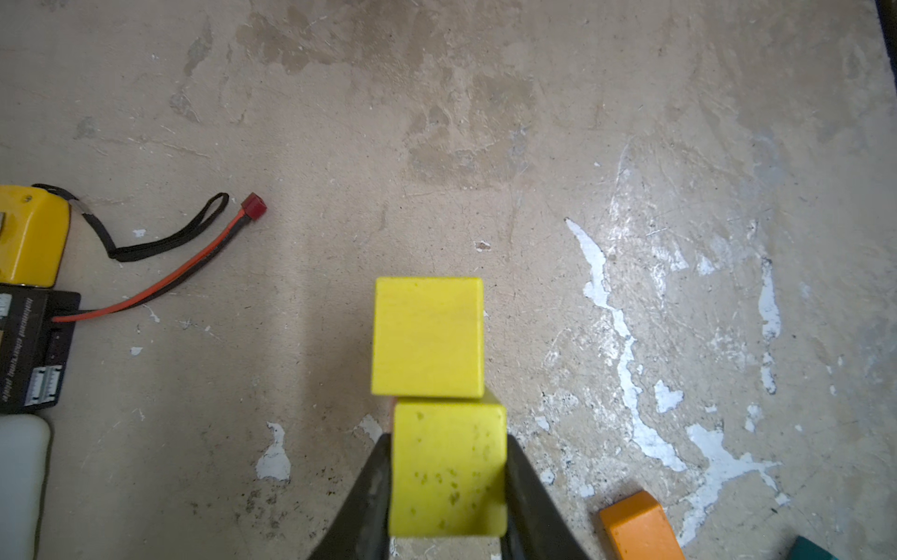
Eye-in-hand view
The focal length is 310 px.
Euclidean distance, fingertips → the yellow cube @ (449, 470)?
The distance separating the yellow cube @ (449, 470) from the fingertips is 1.7 centimetres.
